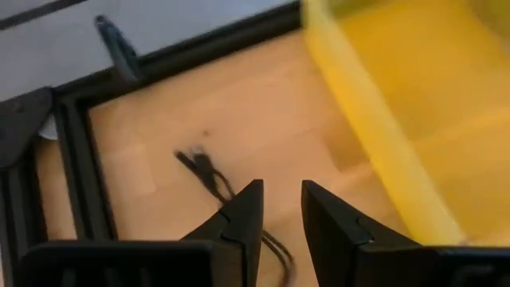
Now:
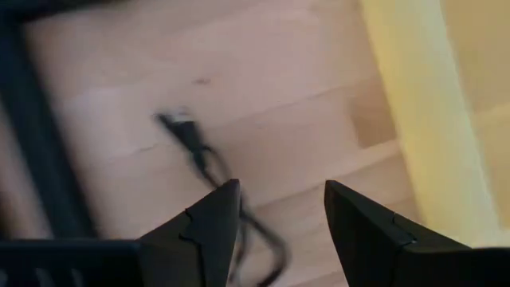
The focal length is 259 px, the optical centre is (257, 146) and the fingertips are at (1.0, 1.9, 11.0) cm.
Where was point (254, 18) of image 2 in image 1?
[246, 85]
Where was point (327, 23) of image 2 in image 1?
[298, 84]
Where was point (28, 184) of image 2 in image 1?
[72, 220]
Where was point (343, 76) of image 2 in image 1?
[315, 117]
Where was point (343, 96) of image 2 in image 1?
[317, 131]
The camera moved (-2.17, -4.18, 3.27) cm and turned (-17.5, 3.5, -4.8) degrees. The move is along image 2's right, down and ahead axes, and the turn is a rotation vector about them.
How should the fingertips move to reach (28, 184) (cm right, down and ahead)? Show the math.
In image 1: (72, 220)
Lens distortion: small
Corrected for the turn = (72, 220) rotated by (17.5, -3.5, 4.8) degrees = (51, 124)
Shift in y = 124 − 184 = -60 px
Pixels from centre = 124 − 146 = -22 px
Depth = (focal length × move down − pixels from centre × move ahead) / shift = (259 × (-4.18) − (-22) × 3.27) / (-60) = (-1082.62 − (-71.94)) / (-60) = -1010.68 / (-60) = 16.8 cm
Right of the camera ≈ -15.1 cm
Down from the camera ≈ 2.5 cm
Offset = (right, down, depth) − fingertips = (-15.1, 2.5, 16.8) − (1.0, 1.9, 11.0) = (-16.1, 0.6, 5.8) cm
Between the fingers? no
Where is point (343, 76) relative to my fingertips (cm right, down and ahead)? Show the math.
In image 1: (315, 117)
Lens distortion: small
Corrected for the turn = (315, 117) rotated by (17.5, -3.5, 4.8) degrees = (308, 37)
Shift in y = 37 − 76 = -39 px
Pixels from centre = 37 − 146 = -109 px
Depth = (focal length × move down − pixels from centre × move ahead) / shift = (259 × (-4.18) − (-109) × 3.27) / (-39) = (-1082.62 − (-356.43)) / (-39) = -726.19 / (-39) = 18.6 cm
Right of the camera = (x − centre x) × depth / focal length = (343 − 257) × 18.6 / 259 = 6.2 cm
Down from the camera = (y − centre y) × depth / focal length = (76 − 146) × 18.6 / 259 = -5.0 cm
Offset = (right, down, depth) − fingertips = (6.2, -5.0, 18.6) − (1.0, 1.9, 11.0) = (5.2, -6.9, 7.6) cm
Between the fingers? no
